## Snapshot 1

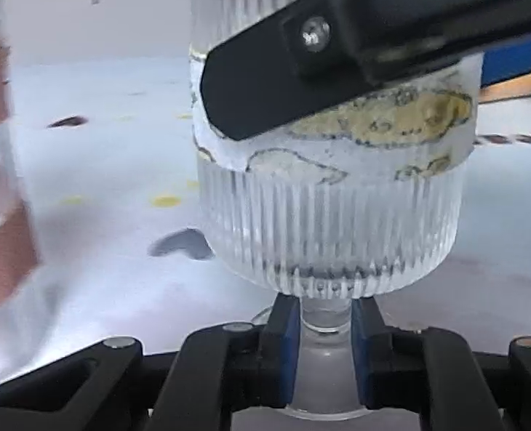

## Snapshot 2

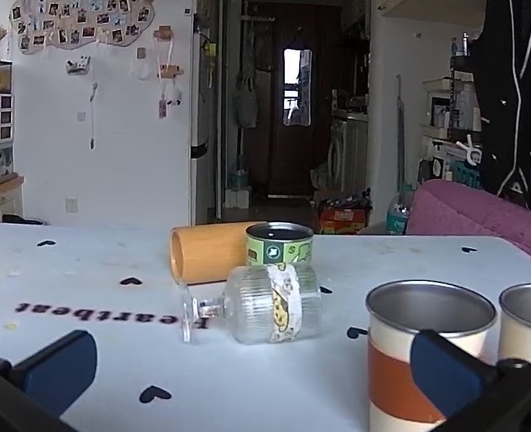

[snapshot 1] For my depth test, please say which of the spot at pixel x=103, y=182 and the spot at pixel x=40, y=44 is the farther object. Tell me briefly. The spot at pixel x=40, y=44 is further away.
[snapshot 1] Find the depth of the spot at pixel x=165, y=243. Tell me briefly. About 26.0 cm from the camera.
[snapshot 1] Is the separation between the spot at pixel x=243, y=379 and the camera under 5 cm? Nope.
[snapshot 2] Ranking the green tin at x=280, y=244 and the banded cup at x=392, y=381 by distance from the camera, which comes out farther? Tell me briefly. The green tin lies farther out.
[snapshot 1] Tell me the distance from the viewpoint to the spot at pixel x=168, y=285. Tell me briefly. Around 22.8 cm.
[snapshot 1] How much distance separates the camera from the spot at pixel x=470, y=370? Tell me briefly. 8.4 cm from the camera.
